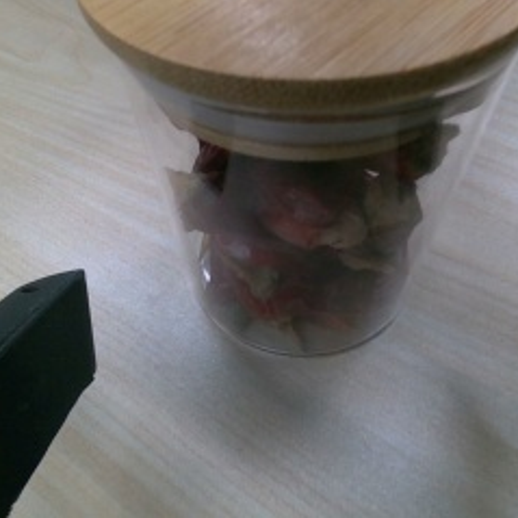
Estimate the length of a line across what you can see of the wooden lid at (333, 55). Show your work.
Actual size ~ 4.6 cm
Endpoints: (120, 55), (508, 55)
Apparent size = 508 - 120 = 388 px
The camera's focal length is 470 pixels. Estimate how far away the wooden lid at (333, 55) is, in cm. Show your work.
Distance = focal length * actual size / apparent size = 470 * 4.6 / 388 = 5.6 cm
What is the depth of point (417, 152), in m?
0.070
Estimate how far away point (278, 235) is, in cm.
8.4
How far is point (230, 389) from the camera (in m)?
0.118
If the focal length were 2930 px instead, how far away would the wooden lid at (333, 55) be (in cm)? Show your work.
Distance = focal length * actual size / apparent size = 2930 * 4.6 / 388 = 34.7 cm
